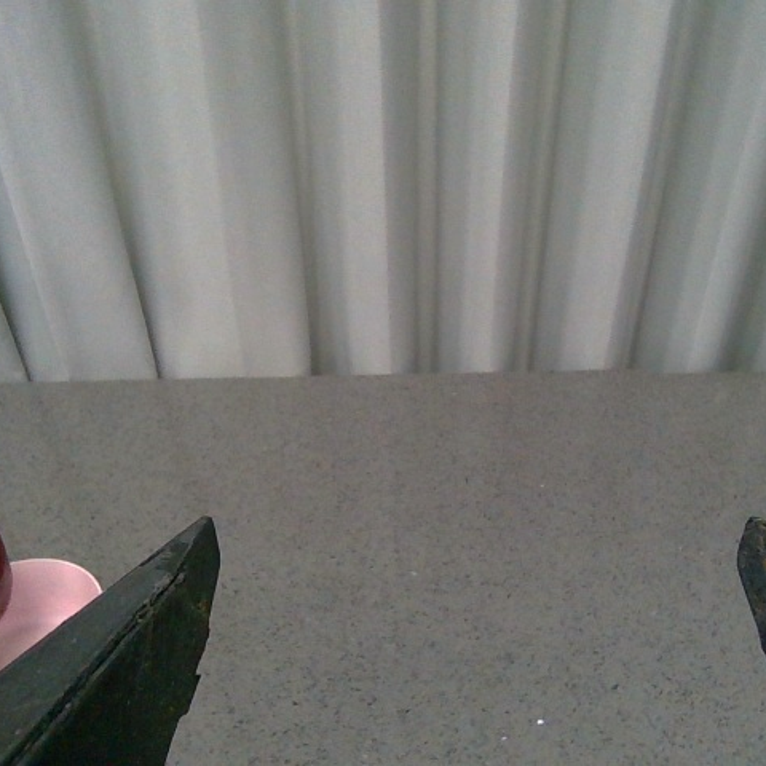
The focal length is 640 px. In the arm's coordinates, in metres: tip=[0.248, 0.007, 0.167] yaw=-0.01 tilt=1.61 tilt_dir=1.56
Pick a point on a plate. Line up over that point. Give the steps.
Plate: at (53, 589)
Going straight down, the gripper lands: below the image
Gap right in the image ~ -0.249 m
Gap up in the image ~ 0.226 m
Image right, in the arm's axes = (cos(yaw), sin(yaw)) = (cos(-0.01), sin(-0.01)) = (1.000, -0.010)
Image up, in the arm's axes = (-sin(yaw), cos(yaw)) = (0.010, 1.000)
Move = gap right * image right + gap up * image up = -0.249 * (1.000, -0.010) + 0.226 * (0.010, 1.000) = (-0.247, 0.228) m
Goal = tip + move = (0.248, 0.007) + (-0.247, 0.228) = (0.001, 0.235) m
Distance to move = sqrt((-0.247)**2 + 0.228**2) = 0.336 m
Lined up before the move (within 0.02 m)? 0.336 >= 0.02, so no
